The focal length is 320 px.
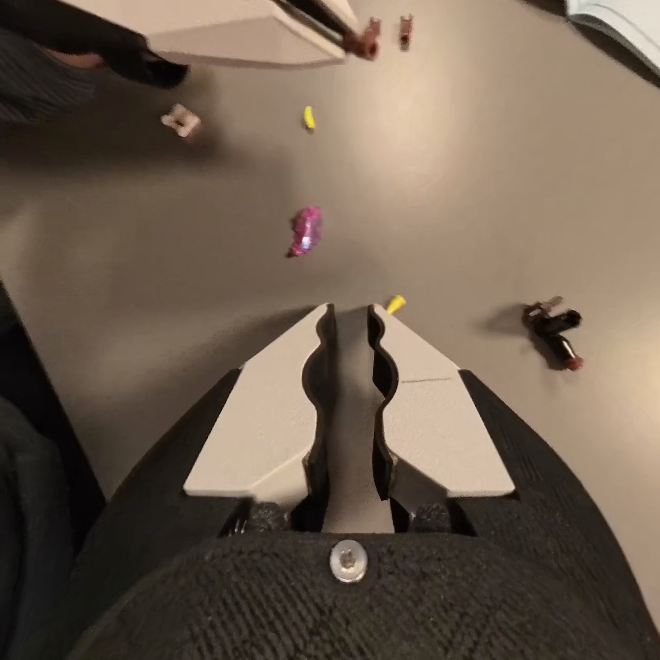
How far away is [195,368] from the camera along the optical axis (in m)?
0.17

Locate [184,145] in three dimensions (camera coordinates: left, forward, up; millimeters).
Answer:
(83, 197, 107)

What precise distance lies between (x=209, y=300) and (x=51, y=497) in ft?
0.65

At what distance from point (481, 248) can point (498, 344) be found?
4.6 cm

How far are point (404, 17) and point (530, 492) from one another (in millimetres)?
229

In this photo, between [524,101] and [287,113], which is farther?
[287,113]

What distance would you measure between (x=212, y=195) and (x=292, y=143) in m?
0.05

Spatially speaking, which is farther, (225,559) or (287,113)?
(287,113)

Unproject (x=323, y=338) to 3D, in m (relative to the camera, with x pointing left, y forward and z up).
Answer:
(0.002, 0.118, -0.003)

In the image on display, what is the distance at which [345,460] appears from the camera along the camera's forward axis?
0.15 m

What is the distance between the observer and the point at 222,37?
10.9cm

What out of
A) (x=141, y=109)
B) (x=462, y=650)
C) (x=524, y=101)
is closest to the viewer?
(x=462, y=650)

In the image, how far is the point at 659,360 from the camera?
125mm

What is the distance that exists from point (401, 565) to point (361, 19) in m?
0.25

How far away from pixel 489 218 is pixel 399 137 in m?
0.06

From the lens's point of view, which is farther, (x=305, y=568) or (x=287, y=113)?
(x=287, y=113)

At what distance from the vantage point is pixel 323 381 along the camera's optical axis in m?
0.15

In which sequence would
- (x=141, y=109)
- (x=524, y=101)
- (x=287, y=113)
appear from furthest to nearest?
(x=141, y=109)
(x=287, y=113)
(x=524, y=101)

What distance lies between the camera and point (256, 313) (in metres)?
0.17

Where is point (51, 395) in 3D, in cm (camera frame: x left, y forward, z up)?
(23.4, 29.0, -5.7)

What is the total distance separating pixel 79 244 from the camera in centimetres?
20.0

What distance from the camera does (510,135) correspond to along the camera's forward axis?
156 mm

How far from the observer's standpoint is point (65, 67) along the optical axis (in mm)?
182
